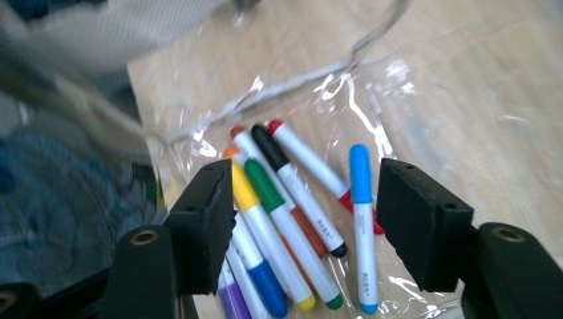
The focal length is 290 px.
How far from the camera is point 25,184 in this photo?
0.237 metres

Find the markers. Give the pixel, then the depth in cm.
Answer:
[292, 200], 24.5 cm

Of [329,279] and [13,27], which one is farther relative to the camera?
[329,279]

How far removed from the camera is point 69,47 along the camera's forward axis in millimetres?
105

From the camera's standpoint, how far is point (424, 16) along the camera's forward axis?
0.293 metres

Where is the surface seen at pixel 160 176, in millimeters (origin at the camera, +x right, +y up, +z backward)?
(-110, -15, -262)

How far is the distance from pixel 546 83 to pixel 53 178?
0.477 metres

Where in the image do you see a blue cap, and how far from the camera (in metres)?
[359, 174], 0.229 metres

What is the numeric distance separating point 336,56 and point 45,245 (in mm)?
290

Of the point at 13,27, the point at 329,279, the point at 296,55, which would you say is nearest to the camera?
the point at 13,27

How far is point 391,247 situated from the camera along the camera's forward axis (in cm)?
25.0

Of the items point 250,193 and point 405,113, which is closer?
point 250,193

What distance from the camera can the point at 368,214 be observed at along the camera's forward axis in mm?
227

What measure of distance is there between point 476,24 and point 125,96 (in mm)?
357

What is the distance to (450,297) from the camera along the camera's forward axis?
0.786 ft

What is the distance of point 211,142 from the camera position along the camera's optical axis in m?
0.267

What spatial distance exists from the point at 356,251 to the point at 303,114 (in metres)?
0.131

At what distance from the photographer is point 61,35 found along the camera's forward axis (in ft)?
0.332

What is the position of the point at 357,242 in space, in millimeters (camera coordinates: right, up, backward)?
(61, -66, -230)
